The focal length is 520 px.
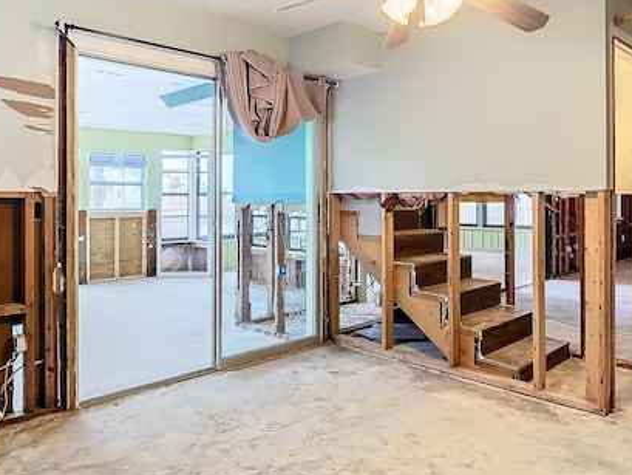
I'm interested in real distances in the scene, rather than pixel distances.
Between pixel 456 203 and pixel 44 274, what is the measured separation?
2.66 m

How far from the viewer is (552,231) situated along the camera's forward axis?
8152mm

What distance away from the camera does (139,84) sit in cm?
599

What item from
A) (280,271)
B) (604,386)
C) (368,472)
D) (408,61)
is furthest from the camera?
(280,271)

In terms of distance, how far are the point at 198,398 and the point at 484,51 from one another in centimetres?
295

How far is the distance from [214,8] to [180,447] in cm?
280

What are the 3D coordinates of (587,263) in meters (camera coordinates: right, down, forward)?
(1.63, 0.16, 2.95)

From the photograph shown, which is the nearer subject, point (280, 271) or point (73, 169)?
point (73, 169)

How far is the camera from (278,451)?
267 centimetres

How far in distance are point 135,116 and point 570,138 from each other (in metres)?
6.70

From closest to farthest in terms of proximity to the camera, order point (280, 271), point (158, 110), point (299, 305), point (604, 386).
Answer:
point (604, 386) → point (280, 271) → point (299, 305) → point (158, 110)

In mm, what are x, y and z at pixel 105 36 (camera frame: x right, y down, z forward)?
(-1283, -1248, 3315)

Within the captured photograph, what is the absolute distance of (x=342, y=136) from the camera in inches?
176

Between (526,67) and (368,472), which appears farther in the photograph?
(526,67)

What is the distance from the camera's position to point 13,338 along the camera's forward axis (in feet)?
10.4

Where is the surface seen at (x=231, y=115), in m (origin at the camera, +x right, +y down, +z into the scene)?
(-0.61, -0.91, 3.89)

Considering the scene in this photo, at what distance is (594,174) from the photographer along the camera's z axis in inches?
112

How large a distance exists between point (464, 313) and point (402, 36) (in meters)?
2.21

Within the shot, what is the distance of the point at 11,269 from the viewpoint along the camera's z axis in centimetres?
318

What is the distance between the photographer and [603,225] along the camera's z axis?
2.83m

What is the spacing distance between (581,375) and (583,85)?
200cm

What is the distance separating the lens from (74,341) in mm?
3366

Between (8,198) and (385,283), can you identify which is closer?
(8,198)
